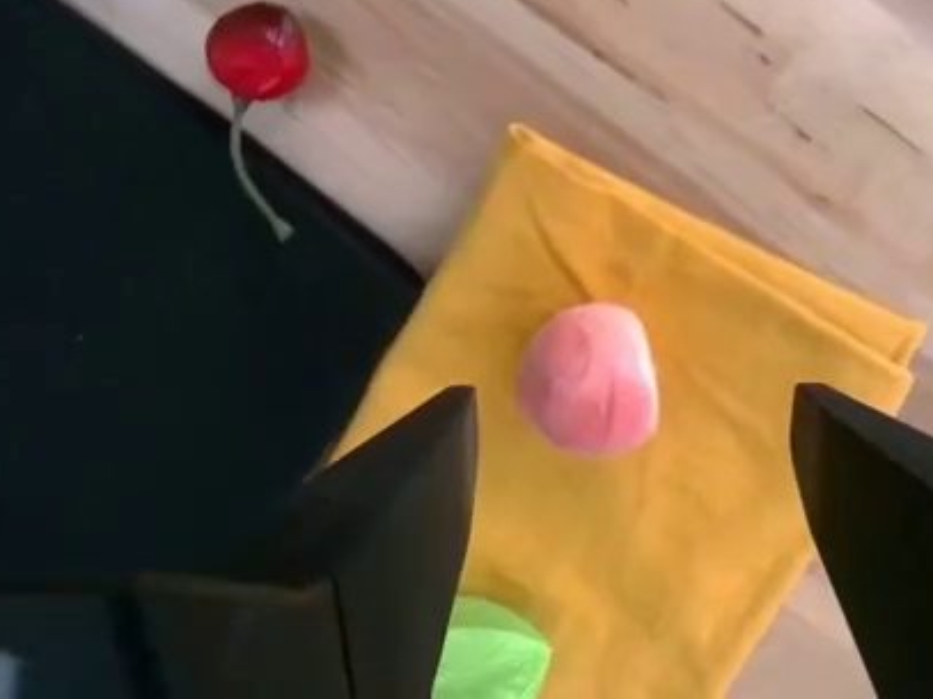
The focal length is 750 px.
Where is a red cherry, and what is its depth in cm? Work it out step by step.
Pixel: (255, 46)
Edges: (213, 74), (301, 30)
Apparent size = √((301 − 213)² + (74 − 30)²) = 98 px
Physical size ≈ 2.1 cm
Distance from the camera = focal length × physical size / apparent size = 750 × 2.1 / 98 = 16.1 cm
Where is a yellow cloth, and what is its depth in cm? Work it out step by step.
Pixel: (643, 548)
Edges: (406, 329), (809, 552)
Apparent size = √((809 − 406)² + (552 − 329)²) = 461 px
Physical size ≈ 11.4 cm
Distance from the camera = focal length × physical size / apparent size = 750 × 11.4 / 461 = 18.5 cm
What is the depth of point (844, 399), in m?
0.100
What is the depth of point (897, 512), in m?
0.077
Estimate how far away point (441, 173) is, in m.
0.180
